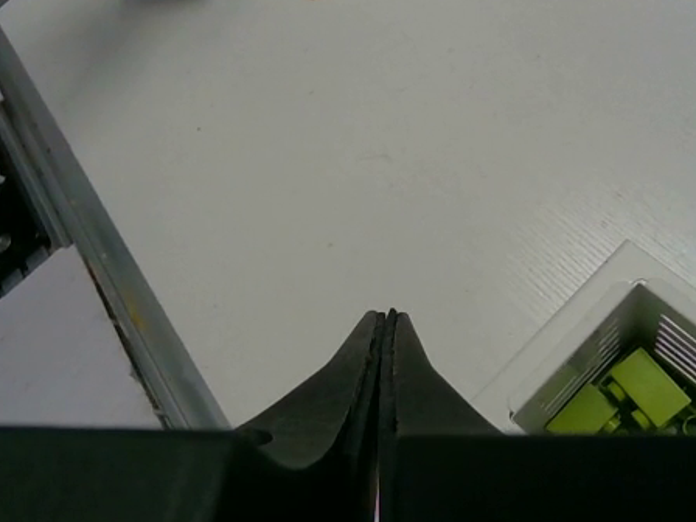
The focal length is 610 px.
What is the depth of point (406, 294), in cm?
41.7
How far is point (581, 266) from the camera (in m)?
0.385
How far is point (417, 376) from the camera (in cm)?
10.2
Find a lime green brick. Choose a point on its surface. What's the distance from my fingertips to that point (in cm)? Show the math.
Where the fingertips would meet: pixel (387, 327), depth ≈ 14.9 cm
Lime green brick: pixel (647, 382), depth ≈ 27.5 cm
Ahead = object depth − fingertip depth = 27.5 − 14.9 = 12.6 cm
Right of the fingertips ≈ 11.2 cm
Down from the fingertips ≈ 3.9 cm
Straight-line distance = √(ahead² + right² + down²) = √(12.6² + 11.2² + 3.9²) = 17.3 cm
